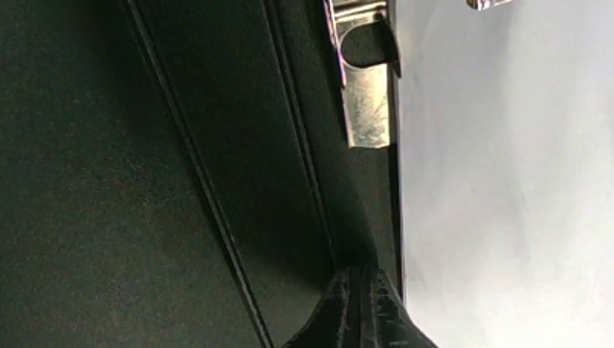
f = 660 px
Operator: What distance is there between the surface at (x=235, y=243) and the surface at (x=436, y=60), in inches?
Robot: 2.1
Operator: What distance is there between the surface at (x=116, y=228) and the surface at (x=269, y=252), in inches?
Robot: 1.2
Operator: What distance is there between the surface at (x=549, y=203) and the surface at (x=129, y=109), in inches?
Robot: 3.6
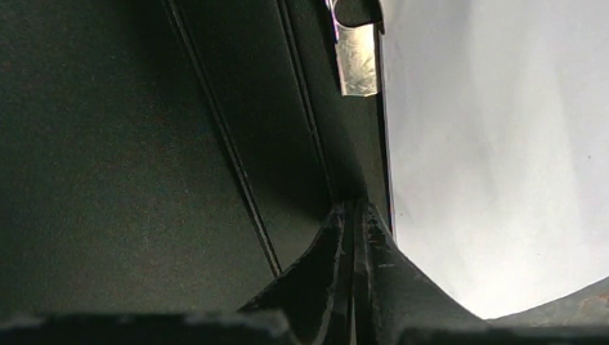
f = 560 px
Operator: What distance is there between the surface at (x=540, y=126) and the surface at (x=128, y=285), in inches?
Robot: 4.4
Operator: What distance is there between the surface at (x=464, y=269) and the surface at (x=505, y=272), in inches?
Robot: 0.7
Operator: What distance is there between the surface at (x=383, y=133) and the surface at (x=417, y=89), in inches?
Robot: 0.6
